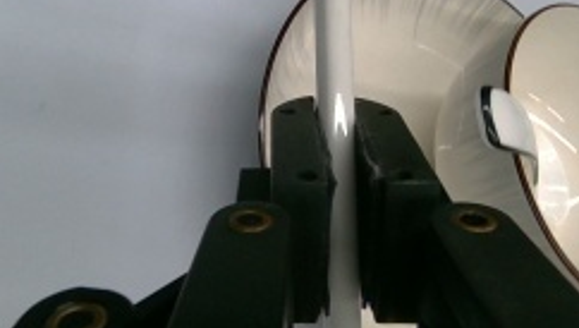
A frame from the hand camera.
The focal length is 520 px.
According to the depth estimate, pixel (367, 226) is 9 cm from the camera.
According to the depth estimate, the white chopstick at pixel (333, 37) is 10 cm from the camera.
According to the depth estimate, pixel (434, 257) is 7 cm from the camera.
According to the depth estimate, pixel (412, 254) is 8 cm from the camera.
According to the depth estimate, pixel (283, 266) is 7 cm from the camera.
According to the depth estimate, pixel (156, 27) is 20 cm from the camera.
